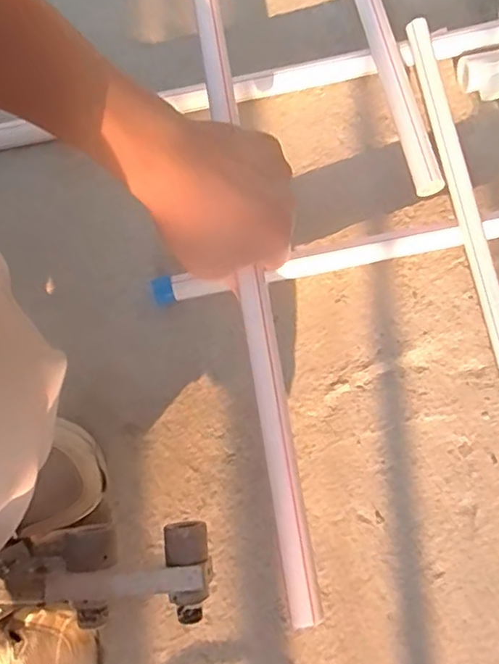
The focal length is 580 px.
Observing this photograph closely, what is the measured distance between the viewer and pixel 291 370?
0.570m

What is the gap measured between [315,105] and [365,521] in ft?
1.408

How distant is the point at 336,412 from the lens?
1.834 ft

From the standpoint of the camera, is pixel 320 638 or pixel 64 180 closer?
pixel 320 638

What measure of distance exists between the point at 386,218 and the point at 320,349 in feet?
0.505

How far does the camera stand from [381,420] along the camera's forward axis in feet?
1.823

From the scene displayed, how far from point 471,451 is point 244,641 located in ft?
0.885

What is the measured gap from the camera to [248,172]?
0.365m

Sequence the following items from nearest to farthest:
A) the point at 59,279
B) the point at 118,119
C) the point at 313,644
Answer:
1. the point at 118,119
2. the point at 313,644
3. the point at 59,279

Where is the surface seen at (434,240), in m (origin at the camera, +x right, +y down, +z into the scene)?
(0.176, -0.087, 0.546)

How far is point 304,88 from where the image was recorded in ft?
2.003

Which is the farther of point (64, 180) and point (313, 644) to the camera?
point (64, 180)

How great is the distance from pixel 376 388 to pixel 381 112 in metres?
0.296

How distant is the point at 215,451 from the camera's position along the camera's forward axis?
21.85 inches

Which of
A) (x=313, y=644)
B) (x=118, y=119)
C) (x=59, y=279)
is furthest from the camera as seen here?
(x=59, y=279)

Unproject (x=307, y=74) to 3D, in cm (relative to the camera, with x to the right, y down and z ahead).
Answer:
(6.1, -27.3, 60.3)

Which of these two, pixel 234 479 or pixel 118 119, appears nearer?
pixel 118 119

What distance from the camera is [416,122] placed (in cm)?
53.7

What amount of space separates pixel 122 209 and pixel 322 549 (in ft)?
1.261

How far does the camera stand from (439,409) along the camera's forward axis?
55.7 centimetres

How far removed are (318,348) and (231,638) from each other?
0.900 ft

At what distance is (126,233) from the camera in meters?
0.585

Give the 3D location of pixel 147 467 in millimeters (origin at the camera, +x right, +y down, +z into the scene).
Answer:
(-97, 129, 553)
